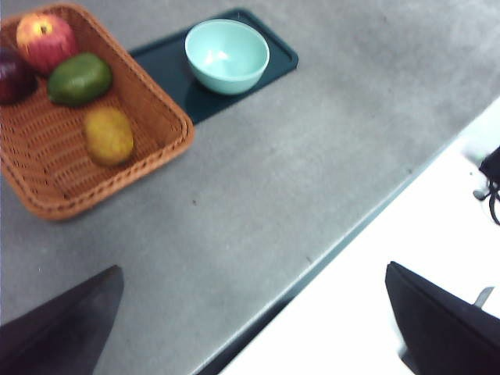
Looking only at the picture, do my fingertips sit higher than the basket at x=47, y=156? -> No.
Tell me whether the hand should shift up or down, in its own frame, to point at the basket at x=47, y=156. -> down
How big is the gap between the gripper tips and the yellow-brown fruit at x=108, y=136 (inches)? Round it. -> 14
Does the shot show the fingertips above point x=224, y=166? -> No.
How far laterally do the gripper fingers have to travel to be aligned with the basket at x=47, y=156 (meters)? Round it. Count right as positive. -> -0.25
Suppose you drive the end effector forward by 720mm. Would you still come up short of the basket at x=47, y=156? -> No.
